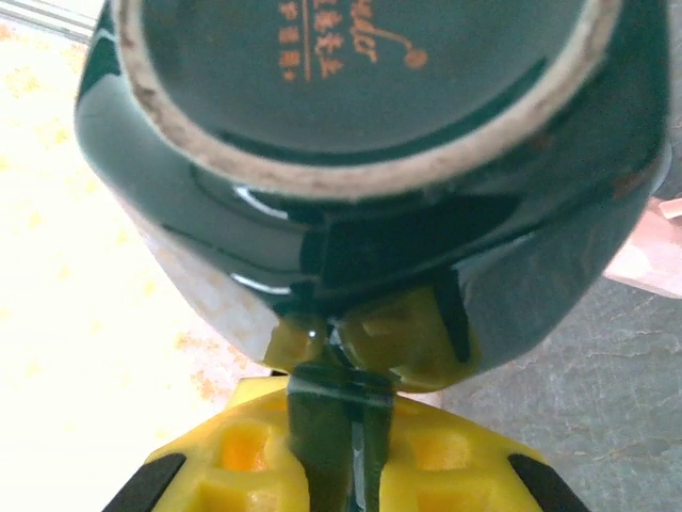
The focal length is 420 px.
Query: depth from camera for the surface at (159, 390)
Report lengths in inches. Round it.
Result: It's roughly 25 in from the lens.
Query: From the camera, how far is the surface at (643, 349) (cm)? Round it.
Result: 41 cm, roughly.
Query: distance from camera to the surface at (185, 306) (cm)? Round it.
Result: I'd say 67 cm.
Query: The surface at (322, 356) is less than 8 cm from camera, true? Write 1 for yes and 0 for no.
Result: 1
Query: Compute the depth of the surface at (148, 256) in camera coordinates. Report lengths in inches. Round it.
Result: Roughly 26 in from the viewpoint.
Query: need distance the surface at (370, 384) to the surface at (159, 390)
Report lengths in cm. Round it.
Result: Close to 67 cm.
